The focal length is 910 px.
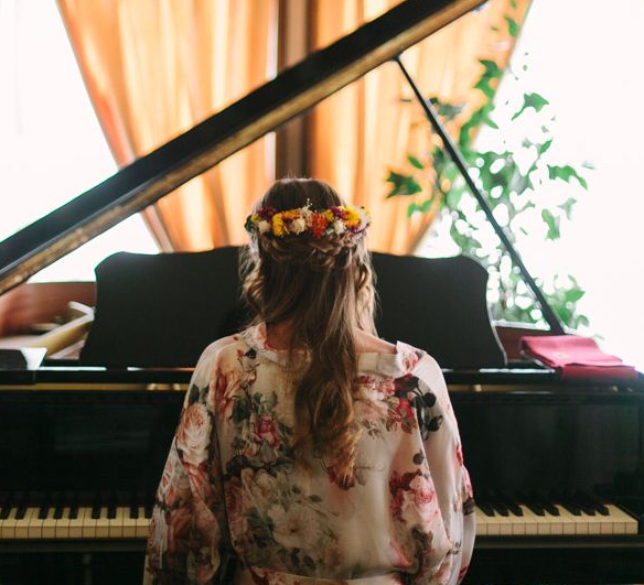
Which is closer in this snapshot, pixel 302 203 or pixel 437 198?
pixel 302 203

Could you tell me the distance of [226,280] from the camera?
96.9 inches

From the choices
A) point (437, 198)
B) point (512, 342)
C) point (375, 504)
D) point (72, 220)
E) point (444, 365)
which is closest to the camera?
point (375, 504)

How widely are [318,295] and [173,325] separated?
87 cm

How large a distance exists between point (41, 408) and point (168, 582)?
633mm

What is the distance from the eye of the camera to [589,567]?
2223mm

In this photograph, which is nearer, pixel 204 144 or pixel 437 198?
pixel 204 144

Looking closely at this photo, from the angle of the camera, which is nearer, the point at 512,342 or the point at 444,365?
the point at 444,365

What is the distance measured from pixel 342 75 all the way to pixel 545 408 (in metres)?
0.96

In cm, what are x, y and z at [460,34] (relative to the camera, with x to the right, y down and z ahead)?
(67, -124, 440)

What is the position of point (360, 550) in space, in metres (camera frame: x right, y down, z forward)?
(0.07, 0.47, 1.65)

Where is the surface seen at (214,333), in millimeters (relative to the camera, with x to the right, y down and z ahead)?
(-284, 108, 2412)

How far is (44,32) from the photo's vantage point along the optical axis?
14.1ft

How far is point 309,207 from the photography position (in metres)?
1.68

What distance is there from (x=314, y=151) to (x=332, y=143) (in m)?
0.09

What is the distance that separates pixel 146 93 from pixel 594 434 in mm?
2781

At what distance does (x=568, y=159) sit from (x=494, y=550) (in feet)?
9.29

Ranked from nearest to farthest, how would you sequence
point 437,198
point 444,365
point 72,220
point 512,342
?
point 72,220
point 444,365
point 512,342
point 437,198

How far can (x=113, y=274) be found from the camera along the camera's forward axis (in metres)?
2.46

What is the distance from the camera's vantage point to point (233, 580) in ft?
5.84

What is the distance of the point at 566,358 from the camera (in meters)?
2.41

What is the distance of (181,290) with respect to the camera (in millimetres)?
2449

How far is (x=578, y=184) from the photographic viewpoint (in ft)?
15.2
